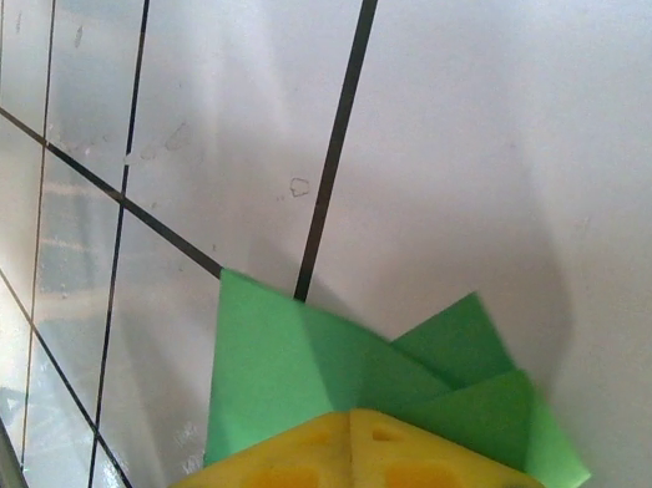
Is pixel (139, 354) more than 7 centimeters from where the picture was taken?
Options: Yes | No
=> Yes
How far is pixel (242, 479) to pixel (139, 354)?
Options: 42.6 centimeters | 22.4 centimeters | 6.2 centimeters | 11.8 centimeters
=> 11.8 centimeters
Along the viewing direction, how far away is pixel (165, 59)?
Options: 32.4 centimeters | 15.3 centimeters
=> 15.3 centimeters
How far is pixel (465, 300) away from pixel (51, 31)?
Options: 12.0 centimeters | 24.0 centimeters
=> 24.0 centimeters
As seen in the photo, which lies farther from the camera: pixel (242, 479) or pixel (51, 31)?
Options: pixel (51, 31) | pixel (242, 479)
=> pixel (51, 31)
